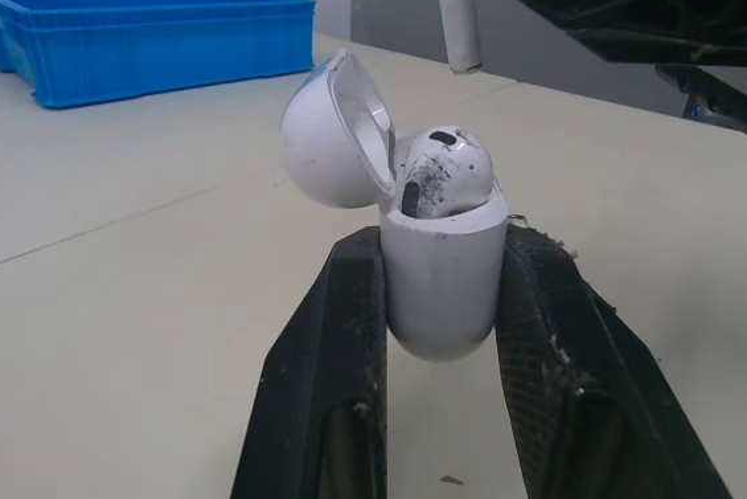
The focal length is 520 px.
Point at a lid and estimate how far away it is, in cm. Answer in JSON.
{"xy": [337, 134], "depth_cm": 7.2}
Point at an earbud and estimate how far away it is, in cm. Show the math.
Location: (446, 180)
Edge pixels: (446, 126), (446, 216)
Span in the image = 216 − 126 = 90 px
Physical span ≈ 1.4 cm
Distance = focal length × physical span / span in the image = 520 × 1.4 / 90 = 8.1 cm
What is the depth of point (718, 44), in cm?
7.8
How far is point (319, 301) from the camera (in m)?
0.071
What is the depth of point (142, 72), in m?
0.493
